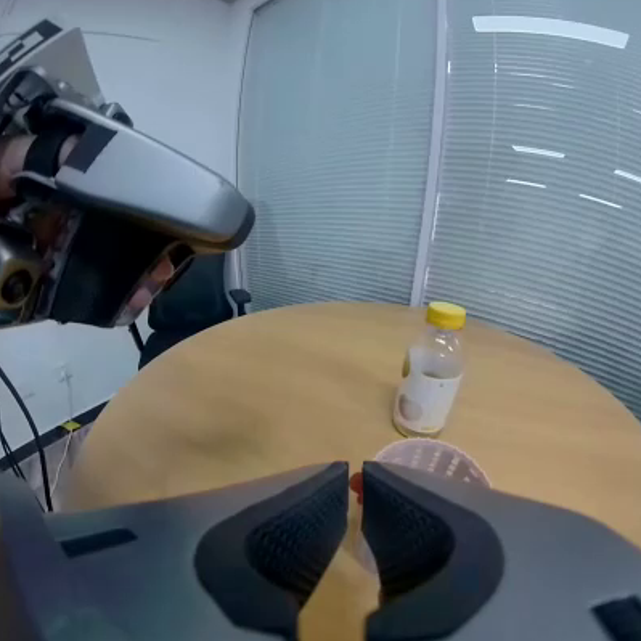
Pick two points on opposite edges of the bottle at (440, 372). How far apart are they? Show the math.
True size ≈ 6.7 cm
Opposite edges: (403, 363), (461, 377)
Size in pixels = √((461 - 403)² + (377 - 363)²) = 60 px
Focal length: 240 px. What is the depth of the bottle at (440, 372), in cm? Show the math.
Distance from the camera = focal length · true size / size in pixels = 240 · 6.7 / 60 = 26.8 cm
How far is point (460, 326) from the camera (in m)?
0.241
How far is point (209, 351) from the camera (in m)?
0.460
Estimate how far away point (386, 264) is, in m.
0.900
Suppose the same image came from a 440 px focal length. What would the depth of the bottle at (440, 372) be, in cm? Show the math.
Distance from the camera = focal length · true size / size in pixels = 440 · 6.7 / 60 = 49.1 cm
